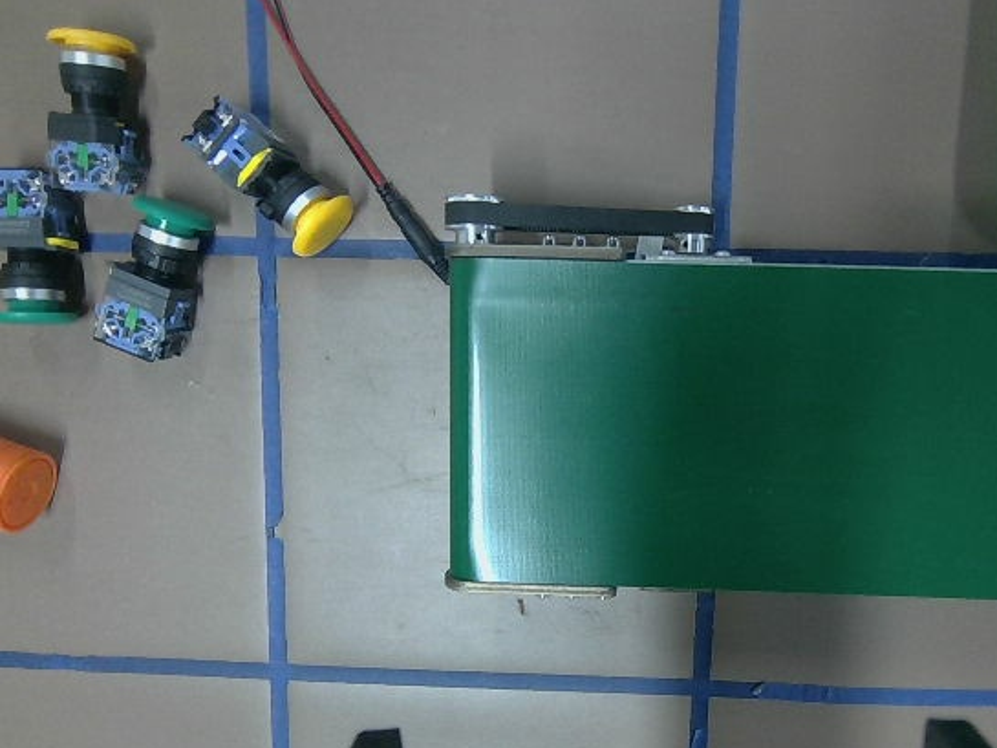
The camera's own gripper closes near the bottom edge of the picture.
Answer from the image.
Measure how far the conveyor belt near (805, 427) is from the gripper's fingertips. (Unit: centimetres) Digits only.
24.2
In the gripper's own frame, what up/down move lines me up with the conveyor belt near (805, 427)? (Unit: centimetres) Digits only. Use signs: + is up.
3.8
